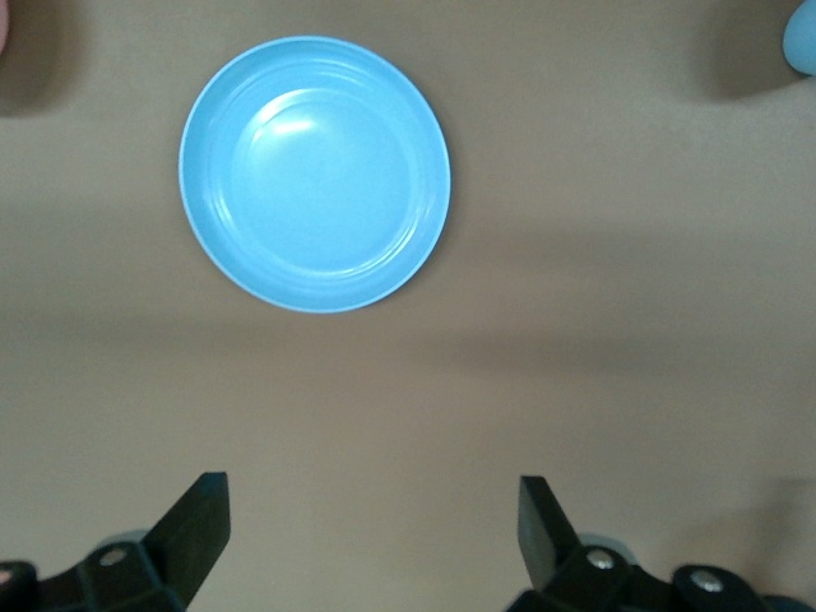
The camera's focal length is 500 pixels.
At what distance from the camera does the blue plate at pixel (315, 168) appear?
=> It's roughly 377 millimetres from the lens.
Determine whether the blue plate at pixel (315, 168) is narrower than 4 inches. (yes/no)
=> No
